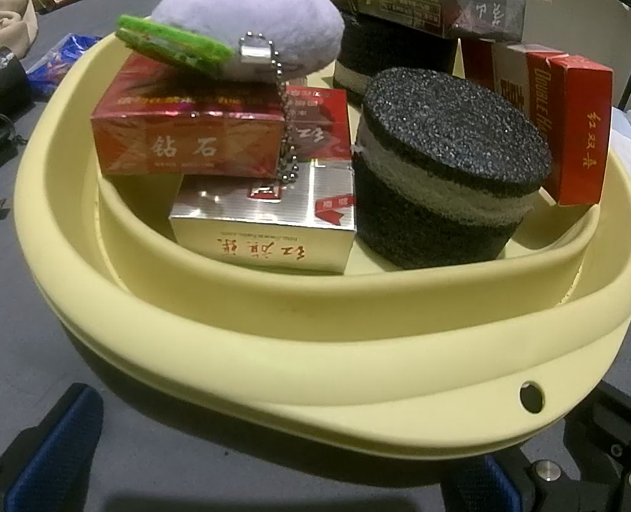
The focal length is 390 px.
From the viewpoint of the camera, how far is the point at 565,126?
107 mm

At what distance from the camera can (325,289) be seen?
3.42 inches

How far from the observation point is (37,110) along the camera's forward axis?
0.170 meters

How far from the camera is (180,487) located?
8.3 cm

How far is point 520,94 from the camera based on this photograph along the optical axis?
0.123m

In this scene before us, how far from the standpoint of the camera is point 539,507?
0.057m

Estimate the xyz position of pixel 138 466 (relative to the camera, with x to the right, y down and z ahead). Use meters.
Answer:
(-0.046, 0.057, 0.084)

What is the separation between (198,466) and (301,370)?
0.049 metres

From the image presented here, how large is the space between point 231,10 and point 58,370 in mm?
116

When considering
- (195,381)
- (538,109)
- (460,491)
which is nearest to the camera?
(195,381)

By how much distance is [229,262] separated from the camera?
0.117 meters

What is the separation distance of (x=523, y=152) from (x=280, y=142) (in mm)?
74

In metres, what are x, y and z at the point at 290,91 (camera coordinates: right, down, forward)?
(-0.009, -0.067, 0.147)

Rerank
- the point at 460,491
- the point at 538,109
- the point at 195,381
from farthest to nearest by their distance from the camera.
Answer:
the point at 538,109, the point at 460,491, the point at 195,381

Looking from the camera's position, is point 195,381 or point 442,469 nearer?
point 195,381

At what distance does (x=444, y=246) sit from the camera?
113 mm

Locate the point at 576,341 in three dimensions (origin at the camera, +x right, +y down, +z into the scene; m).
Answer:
(0.068, 0.020, 0.080)

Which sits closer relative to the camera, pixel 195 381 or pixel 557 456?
pixel 195 381

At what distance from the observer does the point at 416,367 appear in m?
0.071

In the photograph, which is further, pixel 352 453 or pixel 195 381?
pixel 352 453

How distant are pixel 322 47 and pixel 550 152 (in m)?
0.080

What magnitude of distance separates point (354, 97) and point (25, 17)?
359 millimetres

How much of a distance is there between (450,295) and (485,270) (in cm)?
1.2
